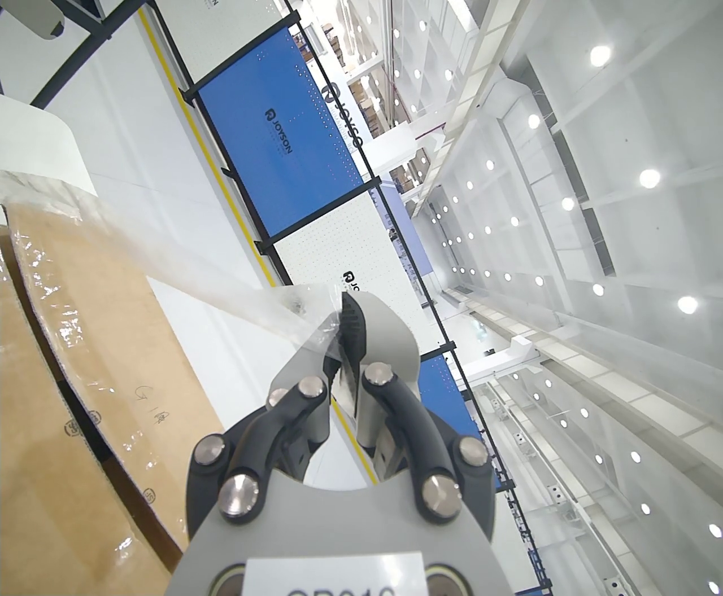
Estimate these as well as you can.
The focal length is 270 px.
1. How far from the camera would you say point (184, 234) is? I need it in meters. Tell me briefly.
The distance from the camera to point (184, 234) is 1.54 m.
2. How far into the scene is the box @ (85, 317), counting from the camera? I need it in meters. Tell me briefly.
The box @ (85, 317) is at a depth of 0.20 m.
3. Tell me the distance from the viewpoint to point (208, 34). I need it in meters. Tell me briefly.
Relative to the camera, point (208, 34) sits at a depth of 2.06 m.
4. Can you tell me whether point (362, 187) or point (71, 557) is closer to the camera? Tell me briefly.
Comparing point (362, 187) with point (71, 557), the nearer to the camera is point (71, 557).
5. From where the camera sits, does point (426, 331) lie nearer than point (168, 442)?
nope
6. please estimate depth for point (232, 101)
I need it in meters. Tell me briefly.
In camera coordinates, point (232, 101) has a depth of 2.19 m.
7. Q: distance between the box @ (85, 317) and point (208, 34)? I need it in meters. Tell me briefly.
Measured point to point, the box @ (85, 317) and point (208, 34) are 3.14 m apart.
